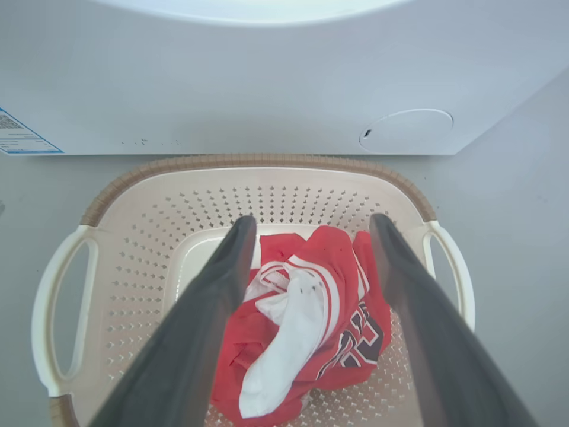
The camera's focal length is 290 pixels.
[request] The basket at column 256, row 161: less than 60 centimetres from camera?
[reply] yes
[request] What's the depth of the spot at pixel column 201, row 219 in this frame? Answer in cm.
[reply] 34.3 centimetres
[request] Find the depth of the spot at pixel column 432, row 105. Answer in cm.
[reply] 27.8 centimetres
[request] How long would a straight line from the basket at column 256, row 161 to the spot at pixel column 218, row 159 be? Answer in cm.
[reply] 3.4 centimetres
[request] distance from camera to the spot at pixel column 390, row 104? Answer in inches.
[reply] 11.0 inches
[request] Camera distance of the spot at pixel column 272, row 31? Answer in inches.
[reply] 8.4 inches
